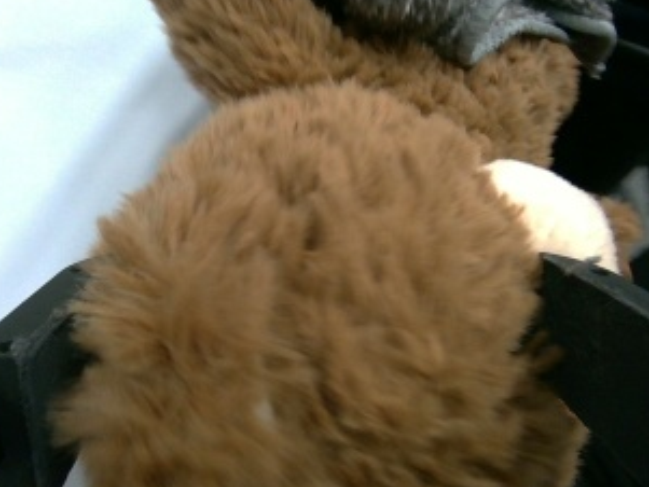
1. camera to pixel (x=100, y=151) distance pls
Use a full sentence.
Pixel (x=100, y=151) lies at roughly 22.1 cm from the camera.
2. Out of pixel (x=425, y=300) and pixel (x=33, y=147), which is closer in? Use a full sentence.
Pixel (x=425, y=300) and pixel (x=33, y=147) differ in depth, and the closer of them is pixel (x=425, y=300).
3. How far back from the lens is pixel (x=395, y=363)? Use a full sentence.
Along the camera's viewing axis, pixel (x=395, y=363) is 7.5 cm out.
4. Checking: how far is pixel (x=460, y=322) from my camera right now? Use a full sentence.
Along the camera's viewing axis, pixel (x=460, y=322) is 8.1 cm out.
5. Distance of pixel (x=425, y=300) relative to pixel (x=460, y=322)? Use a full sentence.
Taking depth into account, pixel (x=460, y=322) and pixel (x=425, y=300) are 0.7 cm apart.
